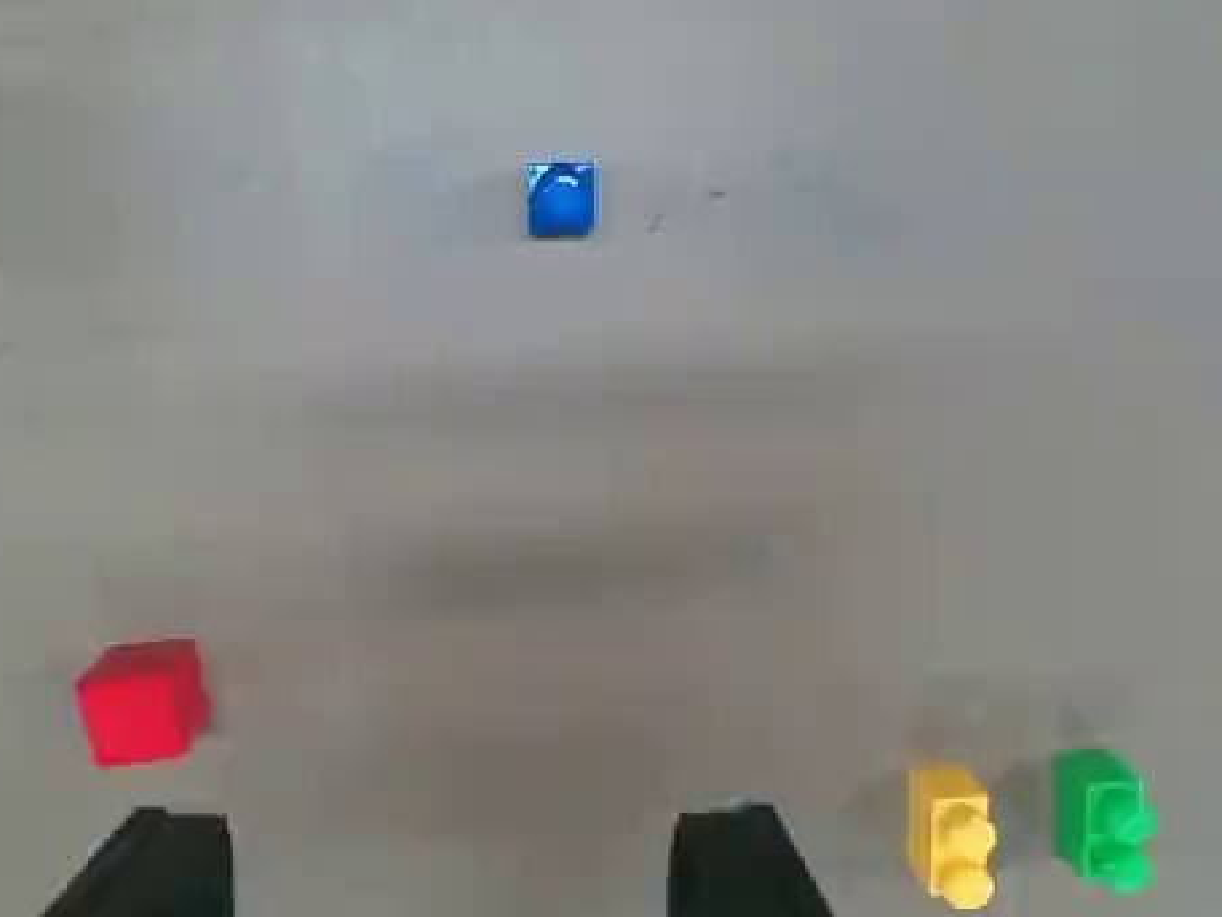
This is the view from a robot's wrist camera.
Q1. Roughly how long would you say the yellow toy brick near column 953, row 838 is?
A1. About 0.075 m

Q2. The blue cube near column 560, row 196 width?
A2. About 0.031 m

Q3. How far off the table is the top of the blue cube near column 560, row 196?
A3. About 0.037 m

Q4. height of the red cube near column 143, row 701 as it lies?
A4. About 0.055 m

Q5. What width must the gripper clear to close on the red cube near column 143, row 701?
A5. About 0.064 m

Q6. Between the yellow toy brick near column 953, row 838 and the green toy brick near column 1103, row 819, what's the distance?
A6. About 0.086 m

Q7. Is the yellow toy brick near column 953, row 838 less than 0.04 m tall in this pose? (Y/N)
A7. N

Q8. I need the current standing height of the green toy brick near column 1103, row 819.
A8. About 0.056 m

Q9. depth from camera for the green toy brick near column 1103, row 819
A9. About 0.566 m

